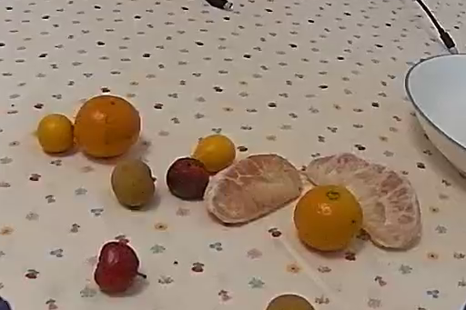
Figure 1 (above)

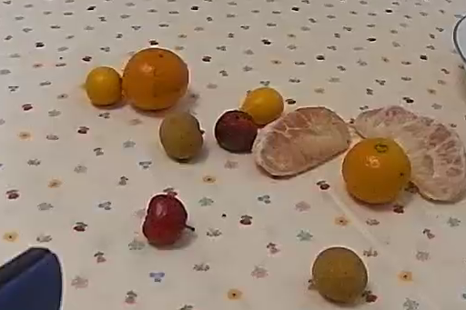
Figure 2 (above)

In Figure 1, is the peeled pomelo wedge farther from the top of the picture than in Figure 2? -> yes
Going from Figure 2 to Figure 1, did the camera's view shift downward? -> no
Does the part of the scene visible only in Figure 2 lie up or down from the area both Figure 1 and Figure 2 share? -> down
